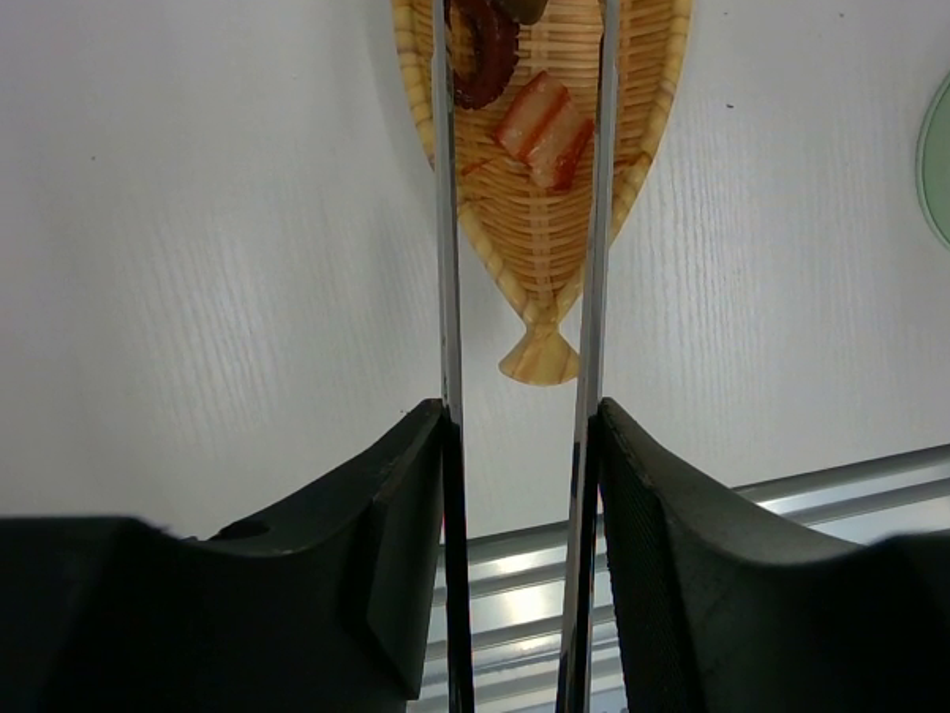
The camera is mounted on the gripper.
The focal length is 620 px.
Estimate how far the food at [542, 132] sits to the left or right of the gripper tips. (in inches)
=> 0.3 to the right
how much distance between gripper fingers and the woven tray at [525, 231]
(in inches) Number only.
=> 4.3
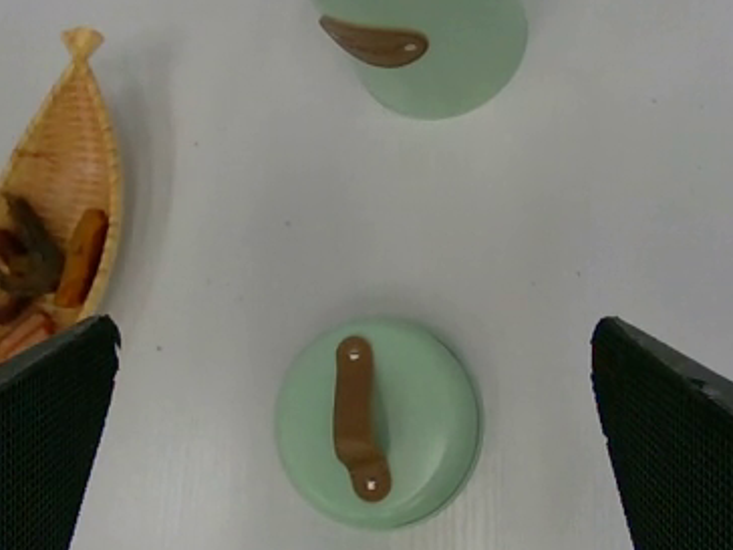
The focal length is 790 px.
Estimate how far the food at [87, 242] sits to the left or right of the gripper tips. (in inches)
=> 6.4 to the left
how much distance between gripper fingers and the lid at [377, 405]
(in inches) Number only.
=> 10.0
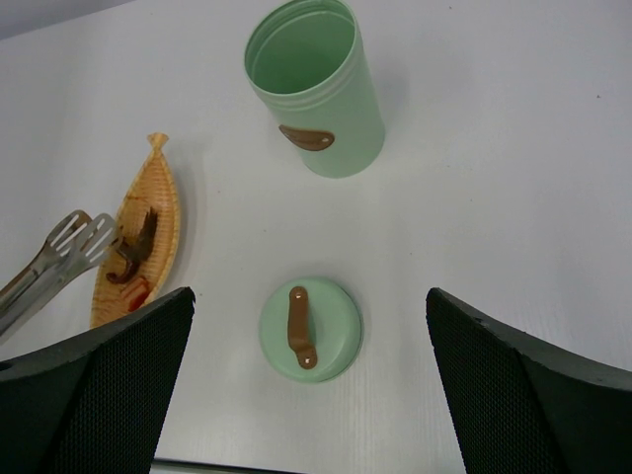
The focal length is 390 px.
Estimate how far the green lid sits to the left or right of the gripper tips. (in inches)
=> 0.4 to the right
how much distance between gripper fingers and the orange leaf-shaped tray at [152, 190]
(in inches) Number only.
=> 16.4
